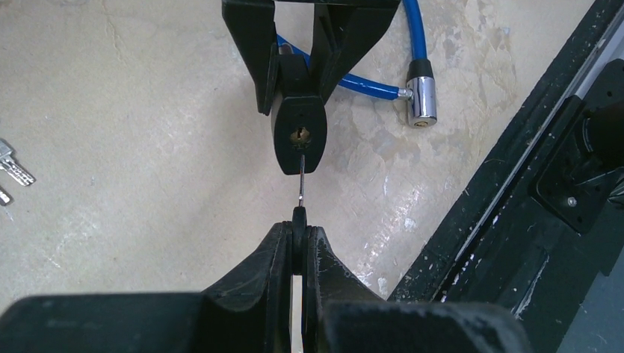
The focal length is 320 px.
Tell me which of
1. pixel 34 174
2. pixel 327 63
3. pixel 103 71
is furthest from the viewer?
pixel 103 71

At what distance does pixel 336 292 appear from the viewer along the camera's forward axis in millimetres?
73

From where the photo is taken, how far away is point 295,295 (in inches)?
4.43

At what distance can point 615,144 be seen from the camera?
288mm

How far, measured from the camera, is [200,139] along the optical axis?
0.859 ft

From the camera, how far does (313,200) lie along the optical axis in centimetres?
27.0

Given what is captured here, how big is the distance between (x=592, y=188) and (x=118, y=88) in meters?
0.442

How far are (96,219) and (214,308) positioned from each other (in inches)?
9.78

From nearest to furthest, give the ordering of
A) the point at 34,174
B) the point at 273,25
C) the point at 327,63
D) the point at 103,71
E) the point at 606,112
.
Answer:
the point at 273,25, the point at 327,63, the point at 34,174, the point at 103,71, the point at 606,112

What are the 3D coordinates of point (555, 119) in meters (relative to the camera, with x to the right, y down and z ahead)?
(0.256, -0.060, 0.329)

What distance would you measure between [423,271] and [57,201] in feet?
0.962

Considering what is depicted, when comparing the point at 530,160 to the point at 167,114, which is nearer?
the point at 167,114

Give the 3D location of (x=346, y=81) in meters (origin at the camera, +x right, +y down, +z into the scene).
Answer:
(0.030, -0.081, 0.275)

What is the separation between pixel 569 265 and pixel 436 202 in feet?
0.469

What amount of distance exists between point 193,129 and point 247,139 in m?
0.044

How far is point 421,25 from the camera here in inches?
12.01

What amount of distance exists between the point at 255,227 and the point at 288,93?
12.9cm

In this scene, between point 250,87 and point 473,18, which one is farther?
point 473,18

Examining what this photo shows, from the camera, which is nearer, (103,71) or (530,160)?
(103,71)

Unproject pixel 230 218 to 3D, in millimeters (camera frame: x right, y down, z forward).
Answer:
(-64, 33, 256)

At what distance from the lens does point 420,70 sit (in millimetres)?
286

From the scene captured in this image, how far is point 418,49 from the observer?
299mm

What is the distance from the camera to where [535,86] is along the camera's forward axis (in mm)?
334
